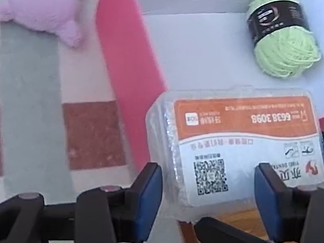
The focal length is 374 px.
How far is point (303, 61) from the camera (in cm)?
44.1
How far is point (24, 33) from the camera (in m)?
0.361
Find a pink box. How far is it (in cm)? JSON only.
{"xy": [112, 57], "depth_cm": 36.8}
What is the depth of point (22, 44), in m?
0.356
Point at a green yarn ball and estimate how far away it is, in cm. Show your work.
Position in the image: (282, 31)
Edge pixels: (253, 45), (307, 21)
Apparent size = √((307 − 253)² + (45 − 21)²) = 59 px
True size ≈ 7.5 cm
Distance = focal length × true size / apparent size = 374 × 7.5 / 59 = 47.5 cm
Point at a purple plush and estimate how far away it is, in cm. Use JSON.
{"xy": [47, 6], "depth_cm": 35.0}
